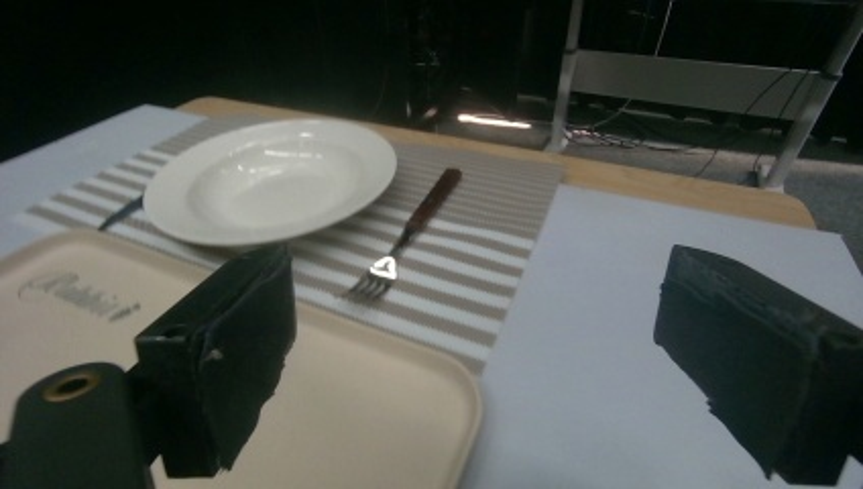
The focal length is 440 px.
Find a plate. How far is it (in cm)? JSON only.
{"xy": [265, 184], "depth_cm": 42.5}
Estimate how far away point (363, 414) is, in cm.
23.9
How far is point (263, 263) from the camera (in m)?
0.08
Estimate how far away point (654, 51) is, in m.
1.64
